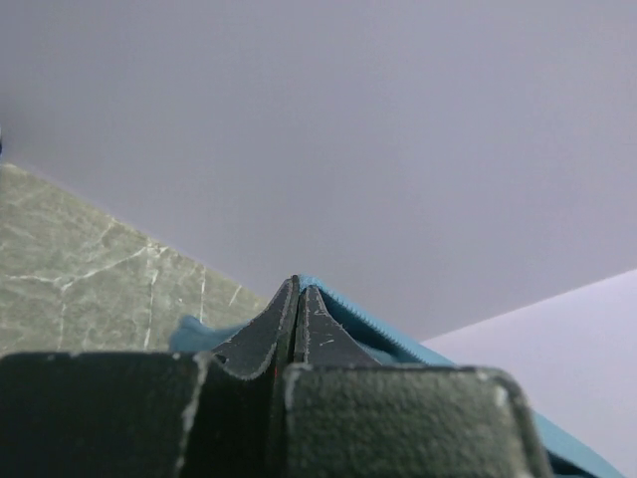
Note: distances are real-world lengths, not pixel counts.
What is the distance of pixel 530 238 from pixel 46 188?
2.743 ft

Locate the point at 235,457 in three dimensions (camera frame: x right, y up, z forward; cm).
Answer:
(-1.1, -2.9, 5.1)

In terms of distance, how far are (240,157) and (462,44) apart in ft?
1.088

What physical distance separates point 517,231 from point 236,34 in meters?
0.567

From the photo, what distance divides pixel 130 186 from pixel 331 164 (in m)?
0.331

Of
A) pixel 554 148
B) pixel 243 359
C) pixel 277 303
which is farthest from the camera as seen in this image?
pixel 554 148

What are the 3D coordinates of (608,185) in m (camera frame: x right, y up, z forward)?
(0.471, 0.090, 0.623)

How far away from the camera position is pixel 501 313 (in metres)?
0.926

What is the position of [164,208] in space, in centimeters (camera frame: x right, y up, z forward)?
(-26.3, 5.7, 67.1)

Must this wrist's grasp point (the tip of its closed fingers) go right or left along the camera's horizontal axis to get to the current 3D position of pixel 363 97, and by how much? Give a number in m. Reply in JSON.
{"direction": "right", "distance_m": 0.067}

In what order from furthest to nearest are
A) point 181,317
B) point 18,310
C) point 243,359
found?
point 181,317 → point 18,310 → point 243,359

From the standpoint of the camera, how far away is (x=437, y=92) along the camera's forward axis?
0.500 metres

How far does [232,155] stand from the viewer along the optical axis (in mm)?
581

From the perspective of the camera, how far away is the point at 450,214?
0.668m

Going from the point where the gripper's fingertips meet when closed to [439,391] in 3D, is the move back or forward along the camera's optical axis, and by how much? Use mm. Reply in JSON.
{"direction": "back", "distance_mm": 117}

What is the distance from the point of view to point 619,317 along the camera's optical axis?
2.489ft

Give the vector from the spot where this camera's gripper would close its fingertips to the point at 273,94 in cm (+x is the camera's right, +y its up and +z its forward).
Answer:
(-5.1, 20.9, 35.5)

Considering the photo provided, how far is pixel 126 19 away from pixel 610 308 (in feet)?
3.145

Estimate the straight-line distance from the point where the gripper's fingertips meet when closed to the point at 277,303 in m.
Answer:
0.035

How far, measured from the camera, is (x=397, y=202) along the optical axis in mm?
648

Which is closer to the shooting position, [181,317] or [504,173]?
[504,173]

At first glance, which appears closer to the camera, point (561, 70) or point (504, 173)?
point (561, 70)

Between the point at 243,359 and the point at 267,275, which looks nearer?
the point at 243,359

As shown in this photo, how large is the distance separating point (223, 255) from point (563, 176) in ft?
1.994

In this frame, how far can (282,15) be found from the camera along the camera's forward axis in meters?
0.433

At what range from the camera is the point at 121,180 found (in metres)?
0.622

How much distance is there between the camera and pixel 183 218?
690 mm
